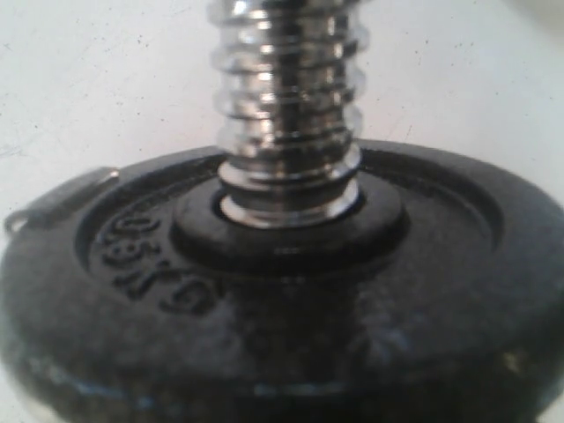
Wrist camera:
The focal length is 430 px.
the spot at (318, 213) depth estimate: 0.09 meters
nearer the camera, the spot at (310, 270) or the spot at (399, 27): the spot at (310, 270)
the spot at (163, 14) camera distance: 0.17 meters
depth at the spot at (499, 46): 0.18 meters
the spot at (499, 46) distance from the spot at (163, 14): 0.14 meters
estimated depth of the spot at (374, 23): 0.18 meters
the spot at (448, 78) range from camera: 0.18 meters
